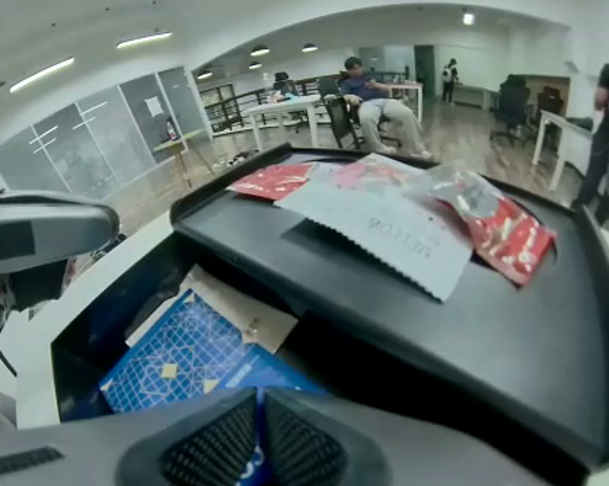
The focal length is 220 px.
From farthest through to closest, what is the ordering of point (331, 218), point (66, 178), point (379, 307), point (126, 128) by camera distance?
point (126, 128) → point (66, 178) → point (331, 218) → point (379, 307)

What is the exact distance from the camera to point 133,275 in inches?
4.91

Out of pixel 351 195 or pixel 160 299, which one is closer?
pixel 351 195

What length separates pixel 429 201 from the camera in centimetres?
10.2

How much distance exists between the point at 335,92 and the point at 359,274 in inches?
103.77

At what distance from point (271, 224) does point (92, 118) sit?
18.698ft

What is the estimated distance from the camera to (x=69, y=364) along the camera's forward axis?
0.08m

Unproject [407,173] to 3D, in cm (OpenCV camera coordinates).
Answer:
(5.9, -4.0, 12.4)

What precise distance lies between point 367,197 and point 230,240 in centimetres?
7.1

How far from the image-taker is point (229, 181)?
167mm

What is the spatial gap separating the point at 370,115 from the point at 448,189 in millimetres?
2680

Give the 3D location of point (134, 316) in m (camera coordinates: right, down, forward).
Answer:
(-0.127, 0.053, 0.128)

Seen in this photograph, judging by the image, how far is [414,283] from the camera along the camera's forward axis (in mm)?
75

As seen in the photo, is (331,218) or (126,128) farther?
(126,128)

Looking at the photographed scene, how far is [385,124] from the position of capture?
2425 millimetres

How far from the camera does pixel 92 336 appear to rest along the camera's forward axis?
0.10 meters

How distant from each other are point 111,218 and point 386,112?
2.82 meters

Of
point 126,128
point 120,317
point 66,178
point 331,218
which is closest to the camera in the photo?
point 331,218

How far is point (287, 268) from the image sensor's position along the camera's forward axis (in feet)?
0.29

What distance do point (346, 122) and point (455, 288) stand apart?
2570mm

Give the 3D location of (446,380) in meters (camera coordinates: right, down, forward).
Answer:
(0.042, 0.037, 0.051)

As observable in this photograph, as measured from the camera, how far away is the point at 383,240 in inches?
3.36

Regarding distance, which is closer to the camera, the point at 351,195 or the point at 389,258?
the point at 389,258
